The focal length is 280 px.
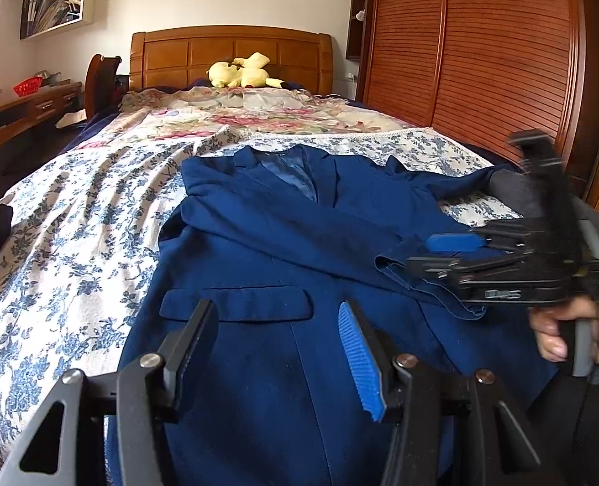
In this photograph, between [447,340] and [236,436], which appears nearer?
[236,436]

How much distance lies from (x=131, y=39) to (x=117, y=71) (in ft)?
0.841

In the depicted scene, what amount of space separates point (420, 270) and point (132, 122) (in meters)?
1.174

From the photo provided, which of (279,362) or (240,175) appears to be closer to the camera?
(279,362)

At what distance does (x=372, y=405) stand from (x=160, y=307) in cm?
19.8

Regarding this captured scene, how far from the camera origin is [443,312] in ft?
0.787

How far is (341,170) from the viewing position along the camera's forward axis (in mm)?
578

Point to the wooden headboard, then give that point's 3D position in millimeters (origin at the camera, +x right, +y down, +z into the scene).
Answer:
(233, 49), at (-428, -1312, 1537)

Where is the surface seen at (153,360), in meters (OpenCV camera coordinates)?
(-0.043, 0.036, 0.071)

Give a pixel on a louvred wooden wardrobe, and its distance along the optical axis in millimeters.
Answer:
(465,45), 812 millimeters

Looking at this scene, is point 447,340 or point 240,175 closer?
point 447,340

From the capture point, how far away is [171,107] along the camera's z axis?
3.861 ft

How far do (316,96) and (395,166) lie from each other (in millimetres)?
1419

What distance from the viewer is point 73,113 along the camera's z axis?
3.612 feet

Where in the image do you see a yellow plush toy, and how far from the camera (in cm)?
[242, 70], 151.1 cm

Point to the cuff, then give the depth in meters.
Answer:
(397, 268), 0.271 meters

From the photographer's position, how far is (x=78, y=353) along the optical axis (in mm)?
160

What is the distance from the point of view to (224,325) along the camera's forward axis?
0.693 ft

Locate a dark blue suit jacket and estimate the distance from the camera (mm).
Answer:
[274, 240], 319 mm

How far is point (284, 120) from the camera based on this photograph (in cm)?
107.7

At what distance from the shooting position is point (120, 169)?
515mm

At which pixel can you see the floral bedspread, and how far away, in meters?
[68,222], 0.340 meters

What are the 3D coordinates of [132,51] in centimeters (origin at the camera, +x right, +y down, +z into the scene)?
(-110.4, -129.5, 130.7)
